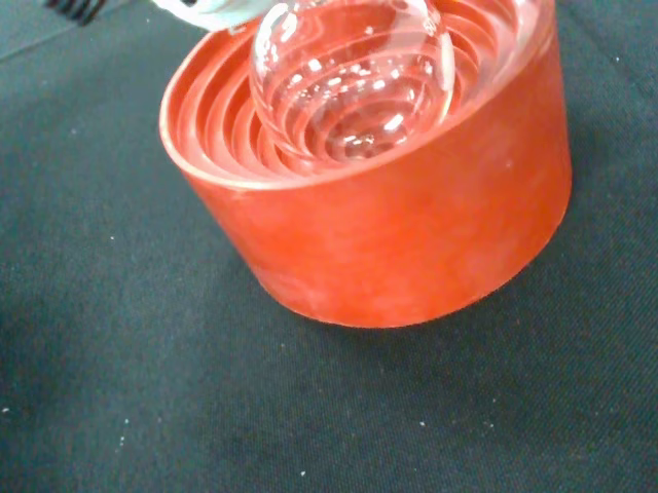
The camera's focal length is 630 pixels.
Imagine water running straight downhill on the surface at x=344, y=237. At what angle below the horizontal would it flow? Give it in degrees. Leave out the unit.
90

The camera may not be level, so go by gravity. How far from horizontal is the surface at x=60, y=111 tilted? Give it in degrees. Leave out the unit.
0

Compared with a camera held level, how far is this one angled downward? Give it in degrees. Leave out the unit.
44

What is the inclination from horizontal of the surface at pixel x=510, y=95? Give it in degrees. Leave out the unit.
89

